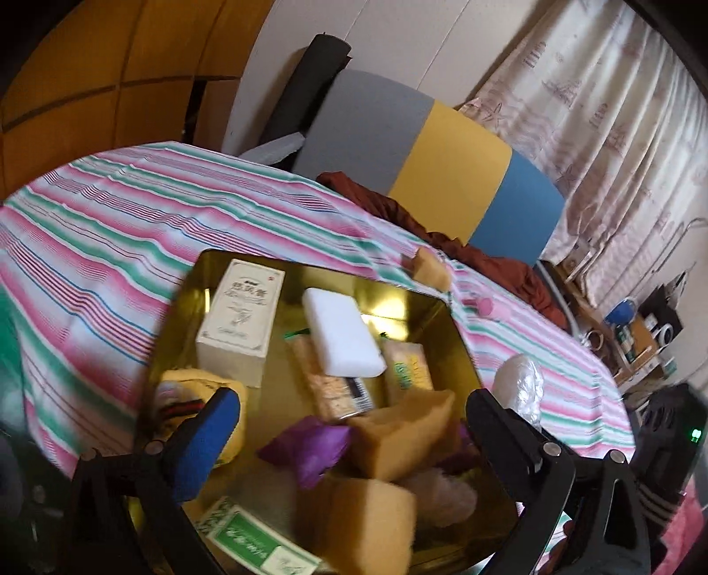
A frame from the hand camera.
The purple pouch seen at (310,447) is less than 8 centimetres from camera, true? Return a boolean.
False
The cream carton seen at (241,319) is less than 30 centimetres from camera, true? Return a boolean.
True
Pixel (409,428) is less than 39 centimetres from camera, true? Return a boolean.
True
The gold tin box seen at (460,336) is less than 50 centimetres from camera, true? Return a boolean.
True
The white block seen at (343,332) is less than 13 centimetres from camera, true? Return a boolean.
False
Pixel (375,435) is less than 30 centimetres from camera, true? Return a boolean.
True
